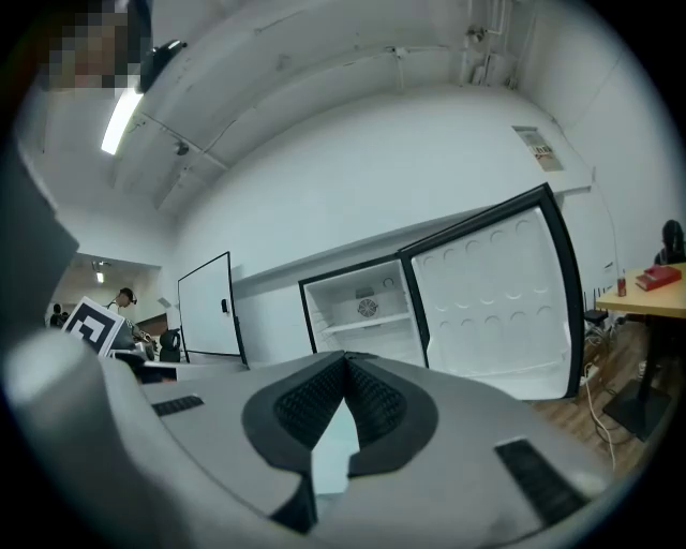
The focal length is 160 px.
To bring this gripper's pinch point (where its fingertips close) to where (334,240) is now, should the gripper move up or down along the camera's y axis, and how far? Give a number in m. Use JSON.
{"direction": "up", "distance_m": 0.273}

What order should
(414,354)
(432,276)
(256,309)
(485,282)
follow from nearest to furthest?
(485,282), (432,276), (414,354), (256,309)

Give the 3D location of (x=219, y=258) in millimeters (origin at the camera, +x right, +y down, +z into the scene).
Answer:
(-1155, -124, 1282)

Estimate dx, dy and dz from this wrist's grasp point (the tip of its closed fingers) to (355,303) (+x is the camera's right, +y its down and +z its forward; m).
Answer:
(0.060, 0.096, 0.644)

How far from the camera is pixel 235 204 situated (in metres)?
1.517

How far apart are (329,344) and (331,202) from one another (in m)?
0.971

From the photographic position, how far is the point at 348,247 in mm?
1152

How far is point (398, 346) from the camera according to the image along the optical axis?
0.668 m

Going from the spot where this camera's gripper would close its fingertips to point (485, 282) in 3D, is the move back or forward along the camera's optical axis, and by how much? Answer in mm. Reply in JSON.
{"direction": "forward", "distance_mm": 188}

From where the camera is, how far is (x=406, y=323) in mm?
670

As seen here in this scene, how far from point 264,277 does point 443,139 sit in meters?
1.958

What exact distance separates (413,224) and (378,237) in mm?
243

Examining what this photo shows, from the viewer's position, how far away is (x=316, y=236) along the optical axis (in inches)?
45.45

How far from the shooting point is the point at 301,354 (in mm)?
1228

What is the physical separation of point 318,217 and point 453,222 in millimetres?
968

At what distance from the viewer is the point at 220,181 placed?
172.9cm

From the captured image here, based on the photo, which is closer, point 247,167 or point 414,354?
point 414,354

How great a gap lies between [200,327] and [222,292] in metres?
0.586

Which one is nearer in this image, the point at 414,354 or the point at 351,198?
the point at 414,354

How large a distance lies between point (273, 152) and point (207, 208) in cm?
121.3

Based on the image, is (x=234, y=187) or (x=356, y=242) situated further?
(x=234, y=187)

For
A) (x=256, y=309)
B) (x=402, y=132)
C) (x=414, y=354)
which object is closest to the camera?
(x=414, y=354)

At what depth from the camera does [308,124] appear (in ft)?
4.496

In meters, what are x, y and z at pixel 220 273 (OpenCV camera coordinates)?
(-1.115, 0.015, 1.254)

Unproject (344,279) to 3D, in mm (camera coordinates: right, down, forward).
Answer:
(2, 27, 623)

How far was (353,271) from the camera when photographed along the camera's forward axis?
1.827ft

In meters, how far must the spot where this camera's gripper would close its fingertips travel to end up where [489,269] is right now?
0.375
